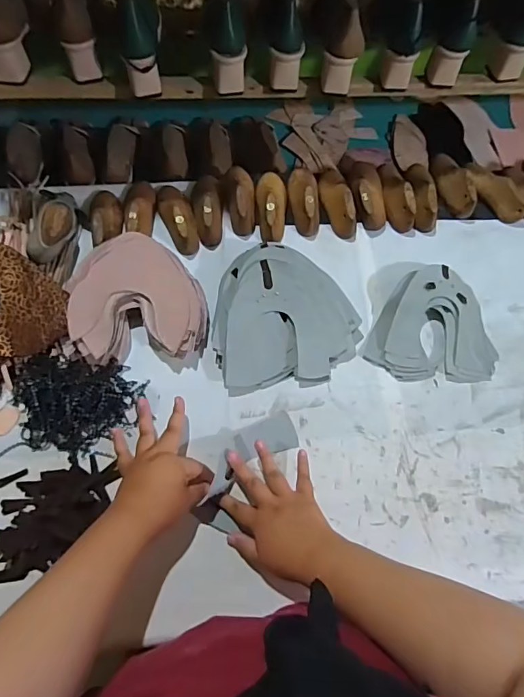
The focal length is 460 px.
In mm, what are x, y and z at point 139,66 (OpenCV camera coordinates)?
(-184, -424, 675)

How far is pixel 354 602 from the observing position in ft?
1.527

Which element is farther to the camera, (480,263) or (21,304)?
(480,263)

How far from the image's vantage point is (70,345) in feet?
2.144

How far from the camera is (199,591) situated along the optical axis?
1.883 feet

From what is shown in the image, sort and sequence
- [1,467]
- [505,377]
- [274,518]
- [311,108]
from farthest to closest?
[311,108] > [505,377] > [1,467] > [274,518]

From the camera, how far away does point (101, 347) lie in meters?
0.644

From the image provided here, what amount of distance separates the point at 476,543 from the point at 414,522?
0.080 meters

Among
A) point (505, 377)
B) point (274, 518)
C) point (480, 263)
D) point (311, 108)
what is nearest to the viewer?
point (274, 518)

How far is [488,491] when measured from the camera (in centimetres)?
63.2

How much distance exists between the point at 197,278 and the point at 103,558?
1.421 ft

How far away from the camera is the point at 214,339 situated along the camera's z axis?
0.676m

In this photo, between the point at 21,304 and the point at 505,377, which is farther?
the point at 505,377

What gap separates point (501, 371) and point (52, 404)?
2.111ft

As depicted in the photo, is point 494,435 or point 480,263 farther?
point 480,263

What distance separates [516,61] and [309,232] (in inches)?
18.00

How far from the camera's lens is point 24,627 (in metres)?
0.389

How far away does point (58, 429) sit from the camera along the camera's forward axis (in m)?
0.625

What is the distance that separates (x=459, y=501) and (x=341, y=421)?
0.601ft

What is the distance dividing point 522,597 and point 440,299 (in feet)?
1.335

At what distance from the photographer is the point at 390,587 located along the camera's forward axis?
1.520 ft

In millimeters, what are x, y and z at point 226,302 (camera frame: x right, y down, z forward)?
(-52, -69, 682)

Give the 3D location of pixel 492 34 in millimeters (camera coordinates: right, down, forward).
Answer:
(389, -532, 757)
